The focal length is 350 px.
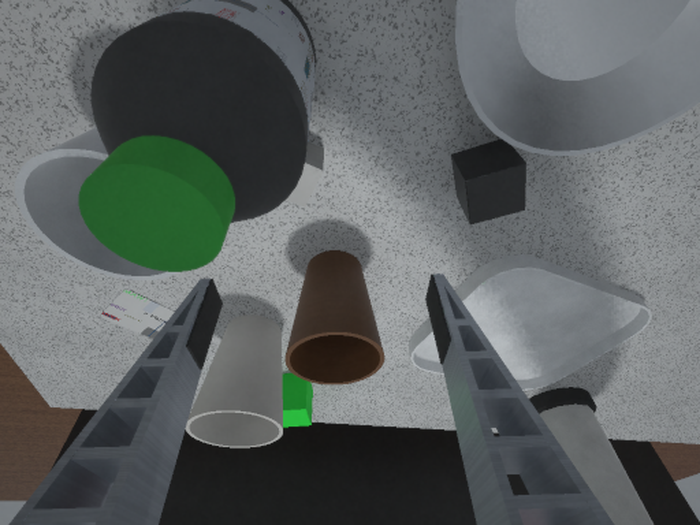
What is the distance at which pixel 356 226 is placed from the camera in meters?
0.259

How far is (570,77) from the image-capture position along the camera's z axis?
189 mm

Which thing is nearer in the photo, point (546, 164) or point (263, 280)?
point (546, 164)

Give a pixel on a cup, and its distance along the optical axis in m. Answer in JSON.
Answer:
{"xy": [334, 313], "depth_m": 0.218}

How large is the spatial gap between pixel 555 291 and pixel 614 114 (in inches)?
6.66

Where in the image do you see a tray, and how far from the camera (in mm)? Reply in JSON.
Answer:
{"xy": [540, 319], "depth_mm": 343}

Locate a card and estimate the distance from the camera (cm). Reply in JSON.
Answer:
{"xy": [137, 313], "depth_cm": 31.7}

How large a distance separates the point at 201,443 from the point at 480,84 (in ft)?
1.982

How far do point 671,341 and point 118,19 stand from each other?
1.826 ft

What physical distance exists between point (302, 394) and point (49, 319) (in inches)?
9.86

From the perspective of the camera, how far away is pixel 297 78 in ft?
0.376

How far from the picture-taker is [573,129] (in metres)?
0.195

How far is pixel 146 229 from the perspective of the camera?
0.079 meters

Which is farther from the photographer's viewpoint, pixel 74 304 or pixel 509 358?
pixel 509 358

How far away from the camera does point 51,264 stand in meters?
0.273

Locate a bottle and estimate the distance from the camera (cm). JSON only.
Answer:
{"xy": [203, 115], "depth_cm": 8.4}

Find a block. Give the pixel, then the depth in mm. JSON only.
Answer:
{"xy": [297, 401], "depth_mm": 377}

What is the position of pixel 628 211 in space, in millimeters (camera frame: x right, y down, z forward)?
(207, -38, 259)

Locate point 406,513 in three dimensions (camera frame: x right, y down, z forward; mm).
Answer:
(88, 391, 542)

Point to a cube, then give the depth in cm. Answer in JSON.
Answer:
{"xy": [490, 181], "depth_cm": 19.8}

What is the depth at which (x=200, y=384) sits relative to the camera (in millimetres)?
413

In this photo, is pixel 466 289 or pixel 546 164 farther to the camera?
pixel 466 289

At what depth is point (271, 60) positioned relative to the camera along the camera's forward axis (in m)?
0.099
